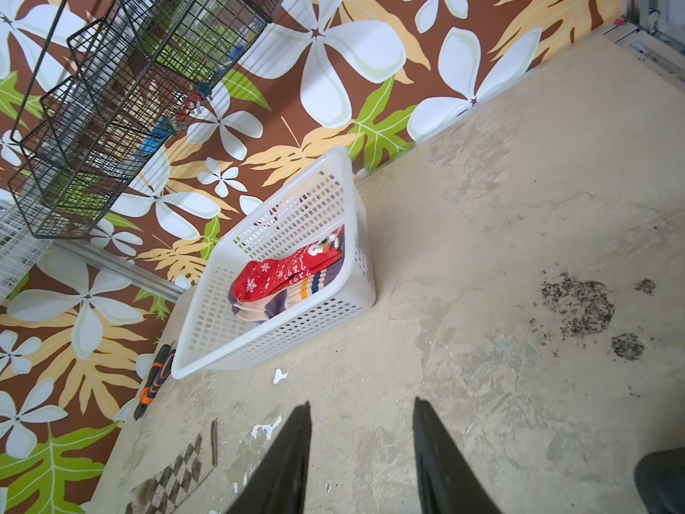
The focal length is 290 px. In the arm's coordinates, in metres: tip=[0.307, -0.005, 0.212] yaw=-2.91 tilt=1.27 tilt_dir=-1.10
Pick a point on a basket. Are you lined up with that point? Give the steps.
Basket: pixel (316, 204)
Spot straight below the gripper: (520, 483)
Error right in the picture ≈ -0.198 m
Error up in the picture ≈ 0.380 m
Picture right, in the arm's axes = (cos(yaw), sin(yaw)) = (cos(-2.91), sin(-2.91)) = (-0.973, -0.230)
Picture up, in the arm's axes = (-sin(yaw), cos(yaw)) = (0.230, -0.973)
Move = error right × picture right + error up × picture up = -0.198 × (-0.973, -0.230) + 0.380 × (0.230, -0.973) = (0.280, -0.324) m
Target = tip + move = (0.307, -0.005) + (0.280, -0.324) = (0.587, -0.329) m
Length of the move = √(0.280² + (-0.324)²) = 0.428 m
Lined up (within 0.02 m)? 0.428 ≥ 0.02, so no
